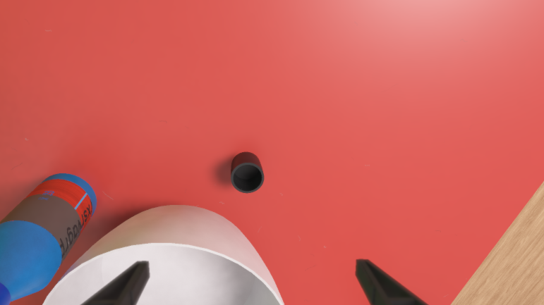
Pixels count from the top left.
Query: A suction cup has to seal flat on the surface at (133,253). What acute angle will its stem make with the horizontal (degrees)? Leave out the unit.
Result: 90
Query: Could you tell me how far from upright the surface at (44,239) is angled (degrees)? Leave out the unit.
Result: 0
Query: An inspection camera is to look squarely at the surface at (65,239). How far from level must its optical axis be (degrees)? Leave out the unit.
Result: 0
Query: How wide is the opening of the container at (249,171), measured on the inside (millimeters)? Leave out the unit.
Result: 28
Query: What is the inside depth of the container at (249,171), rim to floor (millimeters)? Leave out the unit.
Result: 28
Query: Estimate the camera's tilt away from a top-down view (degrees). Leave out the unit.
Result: 21
